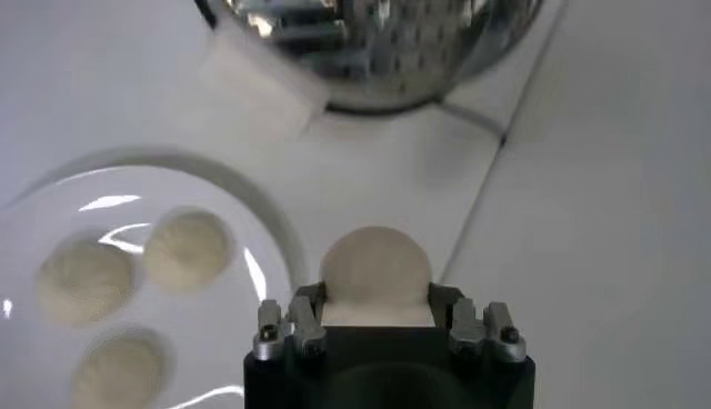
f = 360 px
From the look of it, the bun located at column 374, row 272 is 227 millimeters from the camera.
The camera sees pixel column 251, row 296 at a depth of 452 millimeters.
Pixel column 693, row 215 lies at roughly 582 millimeters from the camera.
From the lens, pixel column 634, row 188 is about 577 millimeters away.
